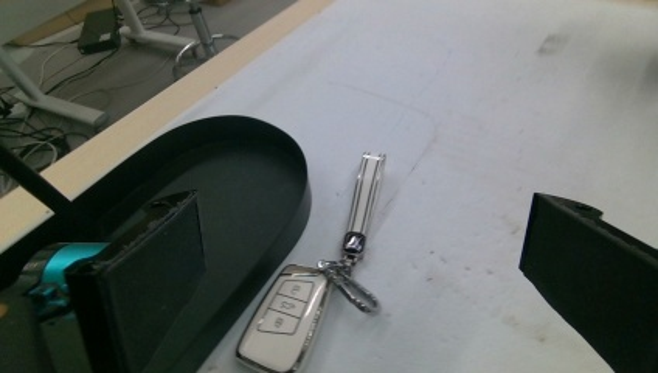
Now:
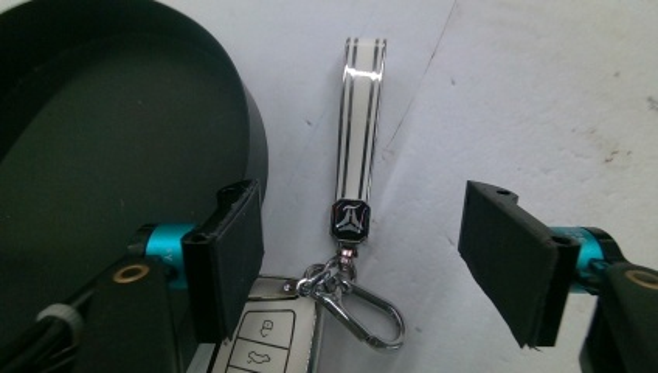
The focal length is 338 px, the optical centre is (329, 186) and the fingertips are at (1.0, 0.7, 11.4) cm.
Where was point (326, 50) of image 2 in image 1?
[352, 159]
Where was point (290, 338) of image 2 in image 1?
[309, 296]
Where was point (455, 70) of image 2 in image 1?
[425, 177]
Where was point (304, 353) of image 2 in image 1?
[316, 305]
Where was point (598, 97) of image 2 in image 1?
[508, 199]
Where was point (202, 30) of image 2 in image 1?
[292, 140]
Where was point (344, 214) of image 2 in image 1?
[351, 239]
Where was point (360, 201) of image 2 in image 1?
[361, 233]
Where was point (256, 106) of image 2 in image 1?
[309, 181]
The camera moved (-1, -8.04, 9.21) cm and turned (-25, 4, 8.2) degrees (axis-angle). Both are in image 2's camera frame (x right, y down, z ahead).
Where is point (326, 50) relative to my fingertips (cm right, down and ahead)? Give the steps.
Same point in image 1: (352, 159)
Lens distortion: small
Without the rotation = (352, 159) rotated by (25, -4, -8.2) degrees = (313, -7)
Disparity in y = -7 - 50 = -57 px
Pixels from centre = -7 - 186 = -193 px
Depth = (focal length * move down - pixels from centre * move ahead) / disparity = (338 * (-8.04) - (-193) * 9.21) / (-57) = (-2717.52 - (-1777.53)) / (-57) = -939.99 / (-57) = 16.5 cm
Right of the camera = (x - centre x) * depth / focal length = (326 - 329) * 16.5 / 338 = -0.1 cm
Down from the camera = (y - centre y) * depth / focal length = (50 - 186) * 16.5 / 338 = -6.6 cm
Offset = (right, down, depth) - fingertips = (-0.1, -6.6, 16.5) - (1.0, 0.7, 11.4) = (-1.1, -7.3, 5.1) cm
Between the fingers? no
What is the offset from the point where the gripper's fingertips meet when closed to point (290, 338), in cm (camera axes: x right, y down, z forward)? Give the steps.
Same point in image 1: (309, 296)
Lens distortion: small
Without the rotation = (309, 296) rotated by (25, -4, -8.2) degrees = (291, 149)
Disparity in y = 149 - 338 = -189 px
Pixels from centre = 149 - 186 = -37 px
Depth = (focal length * move down - pixels from centre * move ahead) / disparity = (338 * (-8.04) - (-37) * 9.21) / (-189) = (-2717.52 - (-340.77)) / (-189) = -2376.75 / (-189) = 12.6 cm
Right of the camera = (x - centre x) * depth / focal length = (290 - 329) * 12.6 / 338 = -1.5 cm
Down from the camera = (y - centre y) * depth / focal length = (338 - 186) * 12.6 / 338 = 5.7 cm
Offset = (right, down, depth) - fingertips = (-1.5, 5.7, 12.6) - (1.0, 0.7, 11.4) = (-2.5, 5.0, 1.2) cm
Between the fingers? no
